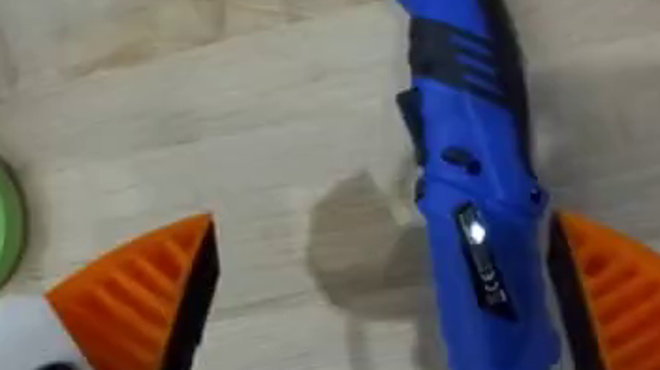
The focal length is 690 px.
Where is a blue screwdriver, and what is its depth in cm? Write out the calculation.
Pixel: (463, 104)
Edges: (428, 226), (546, 204)
Apparent span = sqrt((546 - 428)^2 + (226 - 204)^2) = 120 px
True span: about 5.1 cm
Distance = focal length * true span / apparent span = 690 * 5.1 / 120 = 29.3 cm
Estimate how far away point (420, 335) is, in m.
0.327
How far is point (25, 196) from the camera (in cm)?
36.1
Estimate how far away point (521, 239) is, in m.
0.283
